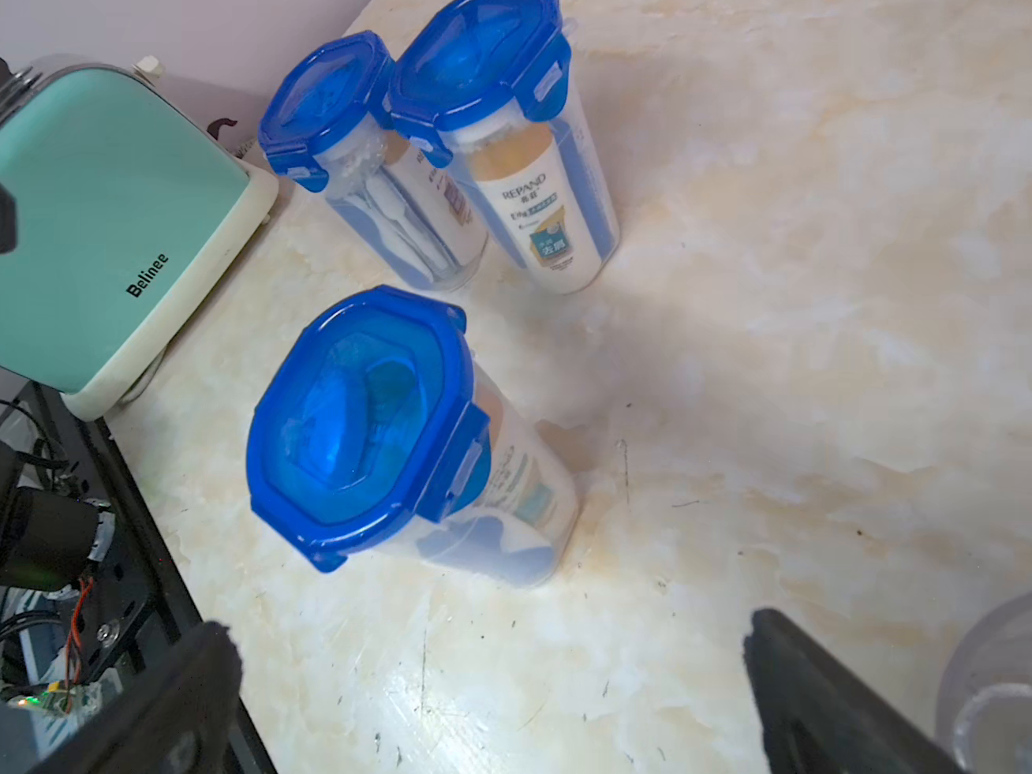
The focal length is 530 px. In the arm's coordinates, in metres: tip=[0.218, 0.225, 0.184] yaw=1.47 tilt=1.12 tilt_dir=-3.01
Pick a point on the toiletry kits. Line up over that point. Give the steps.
Toiletry kits: pixel (532, 211)
Where the gripper would land: (667, 703)
Error right in the picture ~ -0.018 m
Error up in the picture ~ 0.198 m
Picture right, in the arm's axes = (cos(yaw), sin(yaw)) = (cos(1.47), sin(1.47)) = (0.101, 0.995)
Picture up, in the arm's axes = (-sin(yaw), cos(yaw)) = (-0.995, 0.101)
Move = error right * picture right + error up * picture up = -0.018 * (0.101, 0.995) + 0.198 * (-0.995, 0.101) = (-0.199, 0.002) m
Goal = tip + move = (0.218, 0.225) + (-0.199, 0.002) = (0.019, 0.227) m
Length of the move = sqrt((-0.199)**2 + 0.002**2) = 0.199 m
Lined up to begin with (within 0.02 m)? 0.199 >= 0.02, so no
